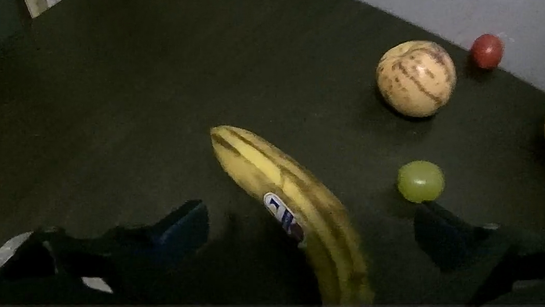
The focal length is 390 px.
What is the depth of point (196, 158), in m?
0.23
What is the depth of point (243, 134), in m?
0.21
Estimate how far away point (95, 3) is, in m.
0.33
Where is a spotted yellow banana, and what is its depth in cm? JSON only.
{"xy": [296, 198], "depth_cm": 18.1}
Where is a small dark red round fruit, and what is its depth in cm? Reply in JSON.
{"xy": [487, 51], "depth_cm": 29.3}
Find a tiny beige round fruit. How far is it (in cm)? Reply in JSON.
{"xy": [415, 74], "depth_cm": 22.9}
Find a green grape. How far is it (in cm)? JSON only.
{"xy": [420, 182], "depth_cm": 20.9}
